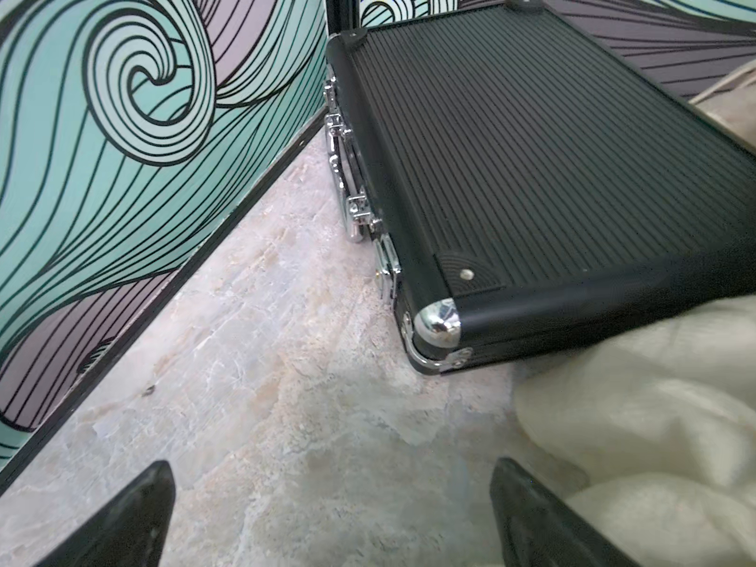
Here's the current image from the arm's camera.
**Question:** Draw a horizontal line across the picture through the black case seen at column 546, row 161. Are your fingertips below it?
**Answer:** Yes.

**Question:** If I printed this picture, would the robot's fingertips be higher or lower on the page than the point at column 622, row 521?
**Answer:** The robot's fingertips are higher in the picture.

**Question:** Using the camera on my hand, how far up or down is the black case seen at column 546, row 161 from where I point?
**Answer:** On the wrist cam picture, the black case seen at column 546, row 161 is away from where the fingers aim, vertically, by 66 millimeters up.

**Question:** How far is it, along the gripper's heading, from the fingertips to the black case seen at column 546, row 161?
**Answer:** Ignoring sideways offset, the black case seen at column 546, row 161 is ahead of the fingertips along the tool axis by 126 millimeters.

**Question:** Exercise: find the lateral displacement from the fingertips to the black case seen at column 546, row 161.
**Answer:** Centering the tool tip on the black case seen at column 546, row 161 calls for a sideways translation of 120 millimeters to the right.

